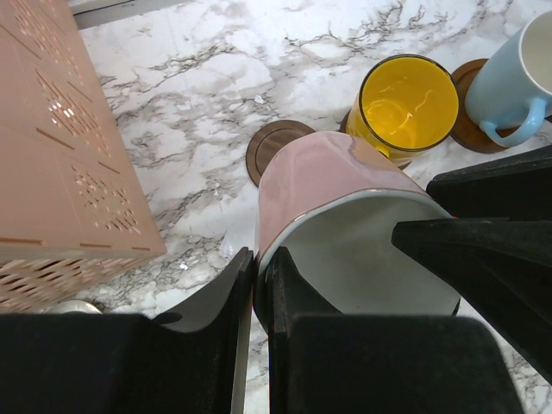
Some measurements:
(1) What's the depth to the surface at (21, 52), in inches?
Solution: It's roughly 9.3 inches from the lens.
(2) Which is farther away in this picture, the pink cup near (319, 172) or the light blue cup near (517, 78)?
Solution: The light blue cup, it's more distant.
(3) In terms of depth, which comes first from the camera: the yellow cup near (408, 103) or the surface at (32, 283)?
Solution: It's the surface at (32, 283).
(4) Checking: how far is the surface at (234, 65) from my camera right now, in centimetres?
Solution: 39.4 centimetres or so.
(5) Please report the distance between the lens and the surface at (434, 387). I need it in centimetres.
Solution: The camera is 2.9 centimetres from the surface at (434, 387).
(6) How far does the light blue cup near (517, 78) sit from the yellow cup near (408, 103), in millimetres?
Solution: Approximately 97 millimetres.
